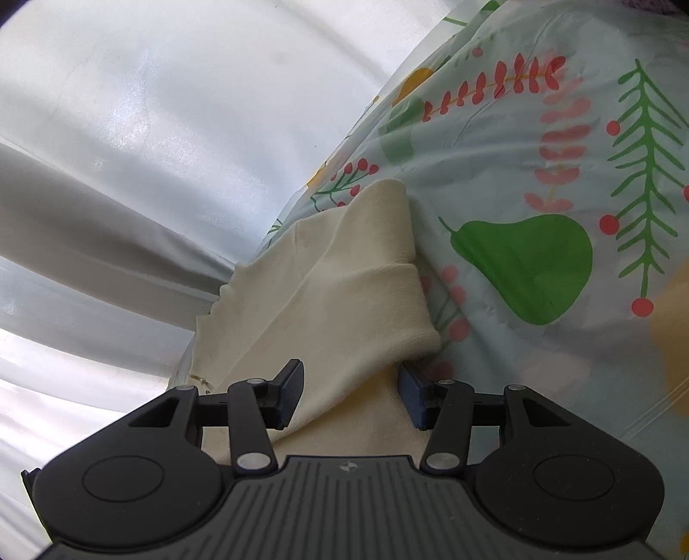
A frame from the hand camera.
Q1. how far apart the rolled sleeve seen at <379, 301> and the point at <406, 276>
Round it.
A1. 2 centimetres.

Q2. farther from camera: the point at <552, 307> than the point at <467, 361>?
A. No B. Yes
A2. A

Q3. Could you work out the distance between the point at <340, 483> and the point at <552, 307>?
A. 6 centimetres B. 3 centimetres C. 12 centimetres
A3. C

Q4. Length of the straight line joining the point at <467, 361> and the point at <268, 141>?
A. 17 centimetres B. 35 centimetres
A4. B

Q5. How much extra distance from the camera does the point at <406, 276> have compared with the point at <600, 262>?
A. 11 centimetres B. 6 centimetres
A5. B

